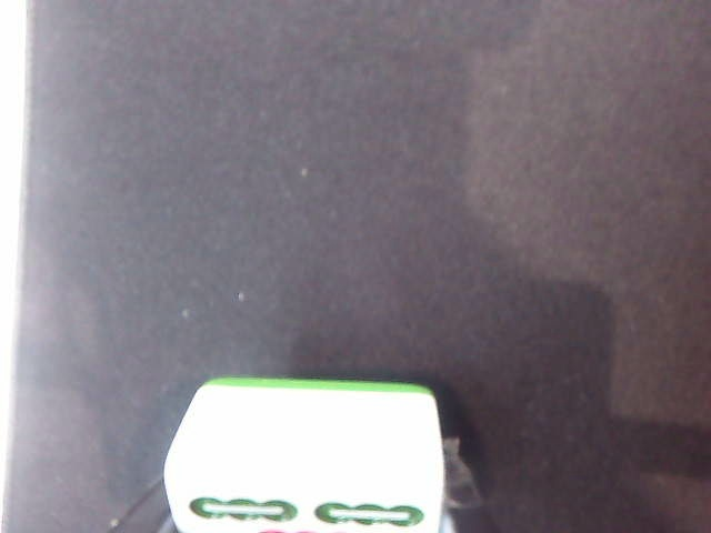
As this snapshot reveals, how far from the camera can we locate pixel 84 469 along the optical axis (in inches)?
5.15

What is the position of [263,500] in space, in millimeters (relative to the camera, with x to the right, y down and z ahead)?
(-16, 37, 80)

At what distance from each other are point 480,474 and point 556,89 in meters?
0.083

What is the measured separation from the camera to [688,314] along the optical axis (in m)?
0.100

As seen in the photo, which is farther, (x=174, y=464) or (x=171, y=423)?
(x=171, y=423)

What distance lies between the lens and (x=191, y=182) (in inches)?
4.57

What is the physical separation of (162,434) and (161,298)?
3.4 centimetres

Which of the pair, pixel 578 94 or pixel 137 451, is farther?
pixel 137 451

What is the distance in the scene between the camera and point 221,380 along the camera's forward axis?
0.096 metres

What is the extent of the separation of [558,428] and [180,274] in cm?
9.1

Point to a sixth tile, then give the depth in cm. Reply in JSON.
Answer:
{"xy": [306, 450], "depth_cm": 8.1}

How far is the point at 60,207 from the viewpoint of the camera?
0.404 feet

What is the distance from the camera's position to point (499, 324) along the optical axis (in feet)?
0.351

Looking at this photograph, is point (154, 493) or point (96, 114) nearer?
point (154, 493)

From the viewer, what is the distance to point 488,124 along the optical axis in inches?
4.05

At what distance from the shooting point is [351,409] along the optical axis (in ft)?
0.290

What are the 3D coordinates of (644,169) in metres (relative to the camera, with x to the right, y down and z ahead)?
(0.054, -0.019, 0.099)

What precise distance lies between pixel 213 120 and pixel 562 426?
0.332ft
